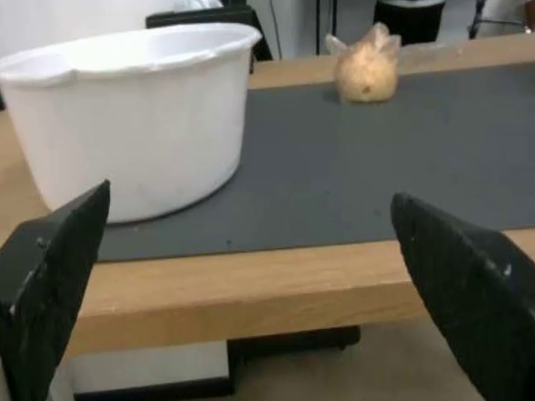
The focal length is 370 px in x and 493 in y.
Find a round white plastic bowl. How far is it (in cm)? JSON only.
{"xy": [137, 110], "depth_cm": 24.6}
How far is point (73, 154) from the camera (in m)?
0.26
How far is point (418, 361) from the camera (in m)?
1.17
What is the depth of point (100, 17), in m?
0.80
